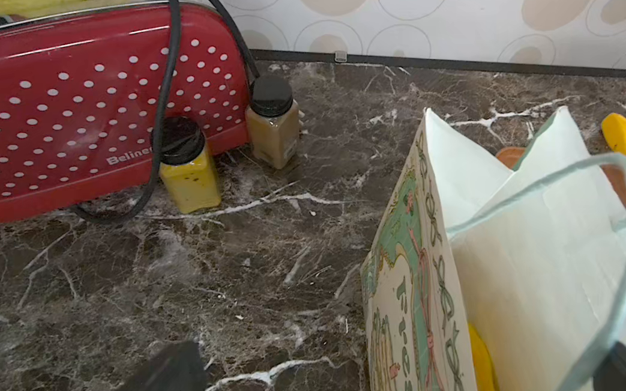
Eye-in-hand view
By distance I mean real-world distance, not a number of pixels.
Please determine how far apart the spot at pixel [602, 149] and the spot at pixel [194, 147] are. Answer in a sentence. The segment joining the spot at pixel [602, 149] and the spot at pixel [194, 147] has a length of 21.3 in.
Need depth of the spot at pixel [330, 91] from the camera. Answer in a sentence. From where the picture was taken, the spot at pixel [330, 91] is about 21.6 in away.
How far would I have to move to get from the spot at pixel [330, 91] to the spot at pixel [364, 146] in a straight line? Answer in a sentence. The actual distance between the spot at pixel [330, 91] and the spot at pixel [364, 146] is close to 3.7 in.
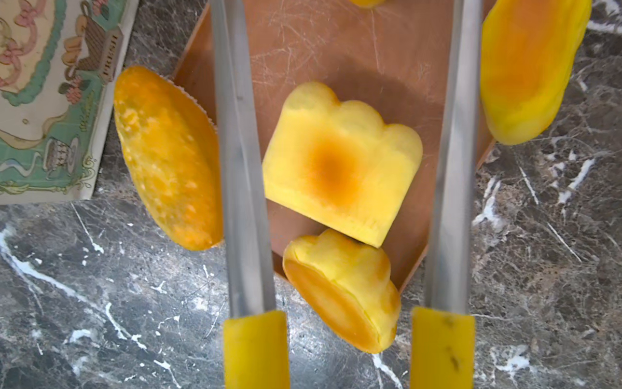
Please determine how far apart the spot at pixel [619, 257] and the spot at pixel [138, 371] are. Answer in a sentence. The segment joining the spot at pixel [619, 257] and the spot at pixel [138, 371] has a length of 16.0 in.
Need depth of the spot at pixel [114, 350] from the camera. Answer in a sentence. From where the picture was taken, the spot at pixel [114, 350] is about 11.5 in away.
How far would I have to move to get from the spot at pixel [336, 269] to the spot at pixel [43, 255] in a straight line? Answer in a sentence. The actual distance between the spot at pixel [336, 269] and the spot at pixel [43, 255] is close to 10.1 in.
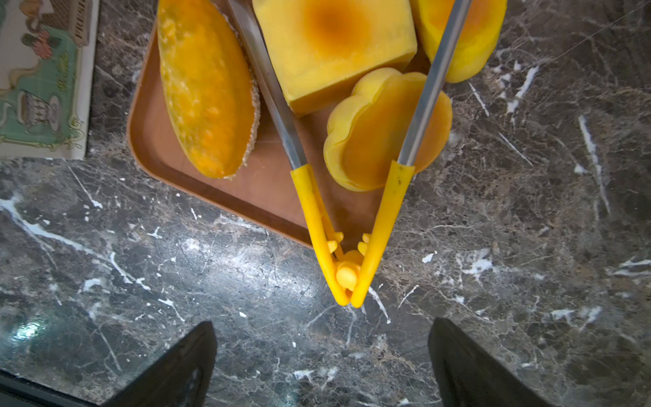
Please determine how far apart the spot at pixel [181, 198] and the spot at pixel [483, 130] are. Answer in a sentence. The segment joining the spot at pixel [181, 198] and the spot at pixel [483, 130] has a length of 10.7 in.
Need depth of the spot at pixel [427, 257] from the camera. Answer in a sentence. From where the picture was taken, the spot at pixel [427, 257] is about 8.2 in away.
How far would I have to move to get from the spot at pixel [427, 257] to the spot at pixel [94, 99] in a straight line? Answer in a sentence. The actual distance between the spot at pixel [427, 257] and the spot at pixel [94, 99] is close to 12.7 in.
